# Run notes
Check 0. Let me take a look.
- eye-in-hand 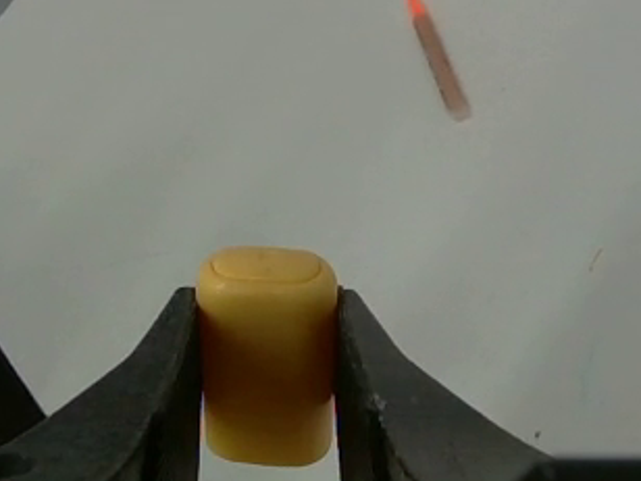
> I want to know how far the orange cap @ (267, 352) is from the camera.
That's 134 mm.
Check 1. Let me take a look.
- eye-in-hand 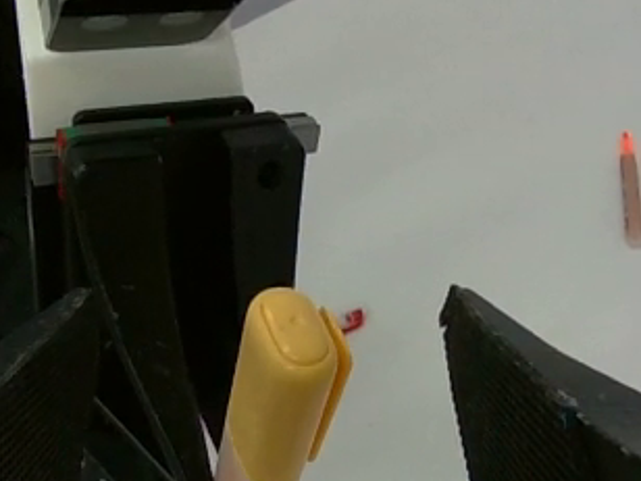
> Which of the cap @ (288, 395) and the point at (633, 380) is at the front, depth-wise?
I'd say the cap @ (288, 395).
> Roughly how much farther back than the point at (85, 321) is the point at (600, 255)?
by 434 mm
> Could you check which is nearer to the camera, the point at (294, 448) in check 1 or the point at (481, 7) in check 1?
Closer: the point at (294, 448) in check 1
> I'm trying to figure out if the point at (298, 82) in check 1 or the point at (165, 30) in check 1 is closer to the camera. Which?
Should be the point at (165, 30) in check 1.
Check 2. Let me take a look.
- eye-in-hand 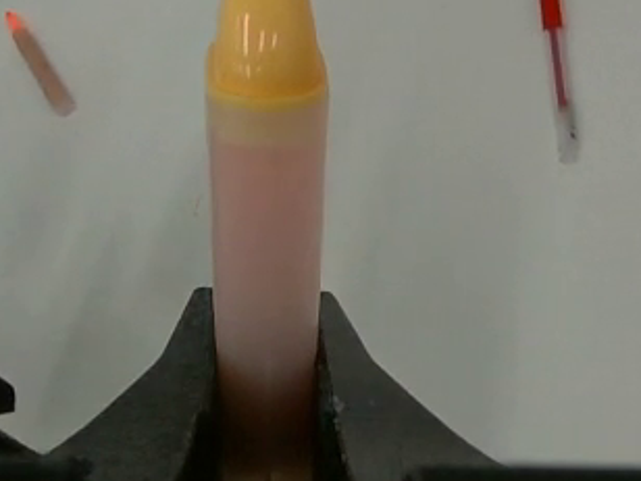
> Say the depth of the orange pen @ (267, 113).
That's 85 mm.
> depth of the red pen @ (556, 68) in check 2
The depth is 442 mm.
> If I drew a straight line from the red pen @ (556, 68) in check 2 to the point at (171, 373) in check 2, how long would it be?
Roughly 384 mm.
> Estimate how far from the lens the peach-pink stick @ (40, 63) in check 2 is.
Estimated at 521 mm.
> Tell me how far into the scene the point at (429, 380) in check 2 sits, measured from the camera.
I'd estimate 396 mm.
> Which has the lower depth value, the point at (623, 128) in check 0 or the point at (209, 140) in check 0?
The point at (623, 128) in check 0, I think.
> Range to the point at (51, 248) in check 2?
468 mm or so.
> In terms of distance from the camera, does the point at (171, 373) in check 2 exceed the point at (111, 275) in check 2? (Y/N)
N
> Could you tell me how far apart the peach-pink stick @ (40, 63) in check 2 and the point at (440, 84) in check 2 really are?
About 261 mm, straight-line.
